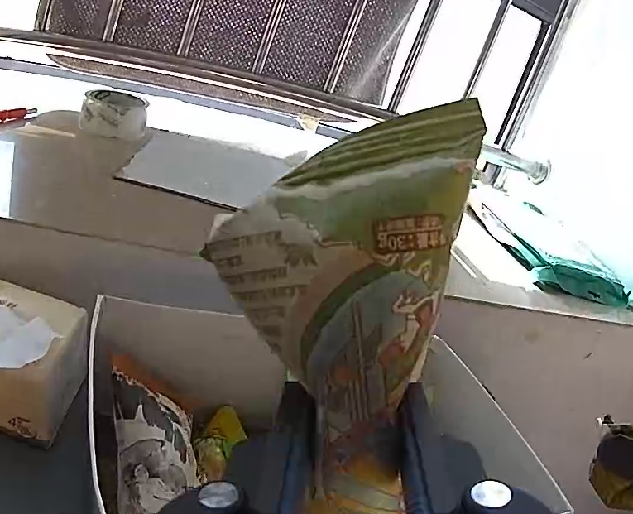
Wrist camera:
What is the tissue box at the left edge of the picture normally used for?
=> It is normally used for storing and dispensing paper tissues.
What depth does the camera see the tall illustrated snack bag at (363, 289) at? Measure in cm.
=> 9.9 cm
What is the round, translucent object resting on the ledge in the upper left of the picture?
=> It appears to be a roll of clear tape.
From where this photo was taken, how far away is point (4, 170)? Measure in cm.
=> 45.0 cm
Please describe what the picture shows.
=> A gripper holds up a green illustrated package above an open box containing other packages, with a ledge and a bright window behind it.
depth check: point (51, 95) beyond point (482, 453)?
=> yes
